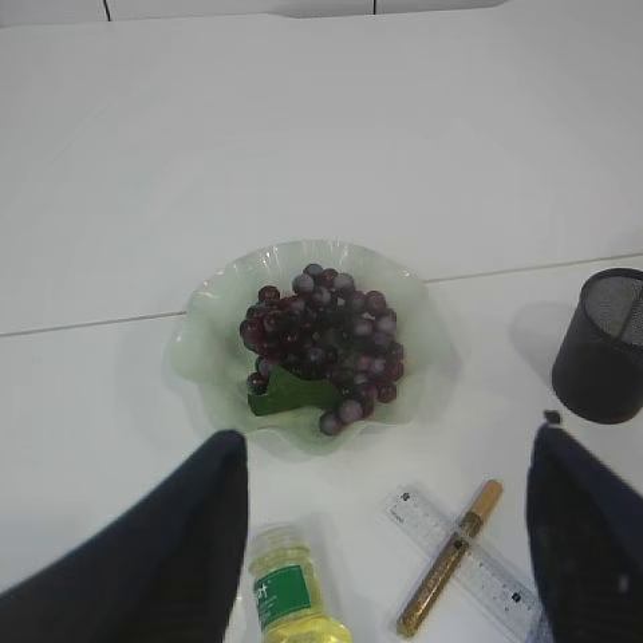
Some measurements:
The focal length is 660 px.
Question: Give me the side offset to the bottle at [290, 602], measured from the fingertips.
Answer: Left by 5.6 centimeters

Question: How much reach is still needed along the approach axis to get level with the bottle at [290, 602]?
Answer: 20.6 centimeters

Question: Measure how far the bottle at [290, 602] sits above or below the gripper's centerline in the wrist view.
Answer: Down by 24.0 centimeters

